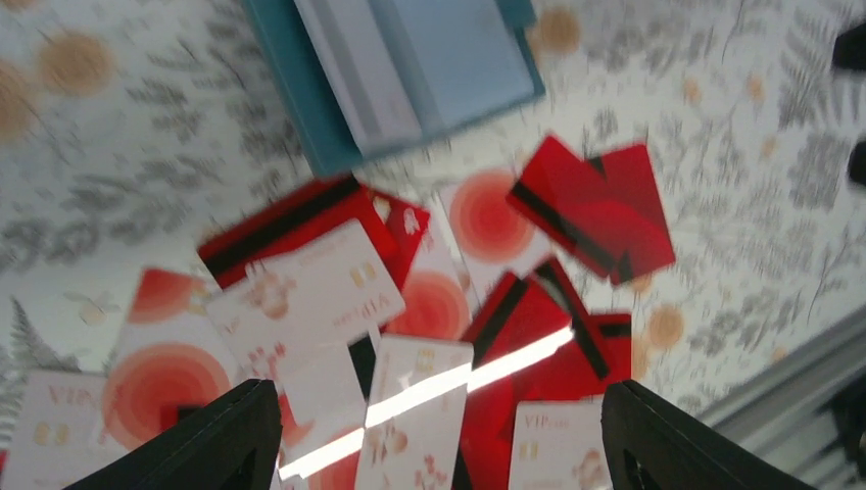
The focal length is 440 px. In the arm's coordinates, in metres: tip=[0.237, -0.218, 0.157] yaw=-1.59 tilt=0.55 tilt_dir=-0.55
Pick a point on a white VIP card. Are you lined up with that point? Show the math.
White VIP card: pixel (416, 407)
Spot straight below the gripper: (363, 319)
Error right in the picture ~ 0.028 m
Error up in the picture ~ -0.049 m
Picture right, in the arm's axes = (cos(yaw), sin(yaw)) = (cos(-1.59), sin(-1.59)) = (-0.019, -1.000)
Picture up, in the arm's axes = (-sin(yaw), cos(yaw)) = (1.000, -0.019)
Move = error right * picture right + error up * picture up = 0.028 * (-0.019, -1.000) + (-0.049) * (1.000, -0.019) = (-0.050, -0.027) m
Goal = tip + move = (0.237, -0.218) + (-0.050, -0.027) = (0.187, -0.245) m
Length of the move = sqrt((-0.050)**2 + (-0.027)**2) = 0.057 m
Lined up (within 0.02 m)? 0.057 >= 0.02, so no
